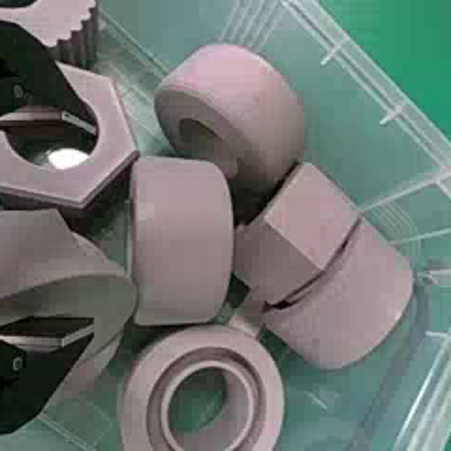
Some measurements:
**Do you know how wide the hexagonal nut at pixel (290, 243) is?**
I'd put it at 4.9 cm.

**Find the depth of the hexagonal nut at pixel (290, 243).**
I'd estimate 23.8 cm.

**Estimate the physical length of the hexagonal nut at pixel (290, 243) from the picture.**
Around 8.3 cm, longest side.

